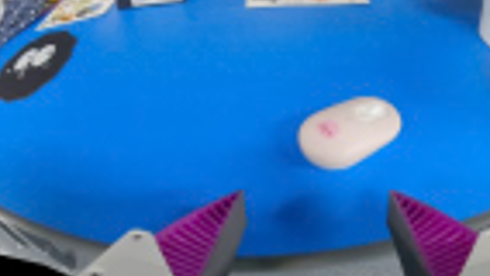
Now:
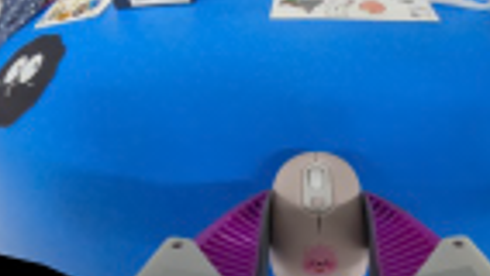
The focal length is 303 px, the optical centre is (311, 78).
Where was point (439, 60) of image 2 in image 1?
[370, 25]
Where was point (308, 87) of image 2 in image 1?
[280, 43]
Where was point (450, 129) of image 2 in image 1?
[379, 59]
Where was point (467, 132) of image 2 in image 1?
[391, 61]
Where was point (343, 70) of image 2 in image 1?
[302, 33]
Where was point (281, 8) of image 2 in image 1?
[252, 1]
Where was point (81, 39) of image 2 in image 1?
[88, 33]
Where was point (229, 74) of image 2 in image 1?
[223, 39]
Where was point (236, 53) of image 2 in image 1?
[225, 28]
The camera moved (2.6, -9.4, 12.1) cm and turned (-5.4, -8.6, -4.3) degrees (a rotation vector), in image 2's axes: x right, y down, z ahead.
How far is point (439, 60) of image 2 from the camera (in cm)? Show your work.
In image 1: (370, 25)
Lens distortion: too large to triangulate
Depth by eye ≈ 30.3 cm
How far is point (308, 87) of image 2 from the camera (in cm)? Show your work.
In image 1: (280, 43)
Lens distortion: small
Corrected for the turn = (280, 43) rotated by (5.4, 8.6, 4.3) degrees = (329, 13)
Parallax in y = 13 − 87 = -74 px
Pixels from centre = 13 − 78 = -65 px
Depth = (focal length × move down − pixels from centre × move ahead) / parallax = (303 × (-9.4) − (-65) × 12.1) / (-74) = (-2848.2 − (-786.5)) / (-74) = -2061.7 / (-74) = 27.9 cm
